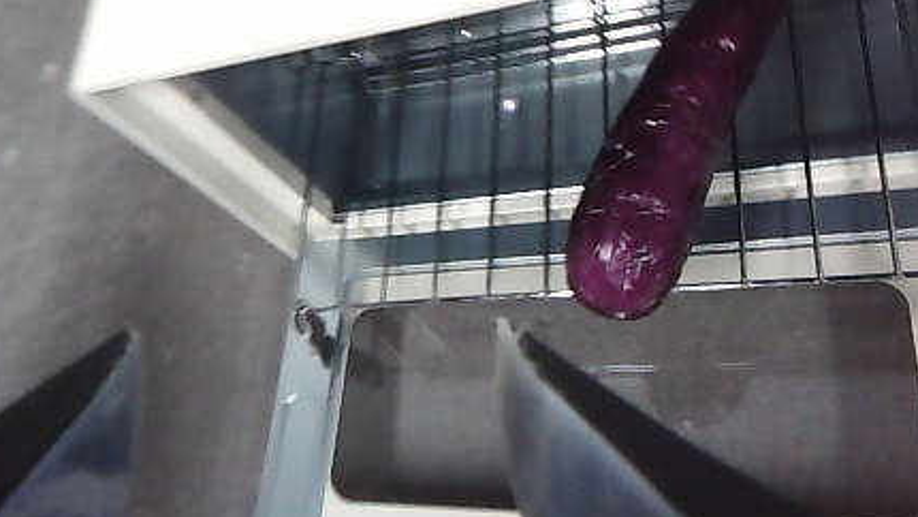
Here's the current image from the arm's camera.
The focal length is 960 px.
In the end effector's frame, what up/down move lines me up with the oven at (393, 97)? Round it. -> For the arm to point straight at the oven at (393, 97), its up/down shift in gripper coordinates is 0.07 meters down.
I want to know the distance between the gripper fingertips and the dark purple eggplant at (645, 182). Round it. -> I estimate 0.21 meters.
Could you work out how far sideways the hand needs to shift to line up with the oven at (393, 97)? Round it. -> 0.03 meters to the right.
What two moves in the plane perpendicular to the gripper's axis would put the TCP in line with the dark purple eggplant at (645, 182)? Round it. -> Shift 0.10 meters to the right and 0.05 meters down.
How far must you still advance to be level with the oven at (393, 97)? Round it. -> 0.36 meters from the fingertips.
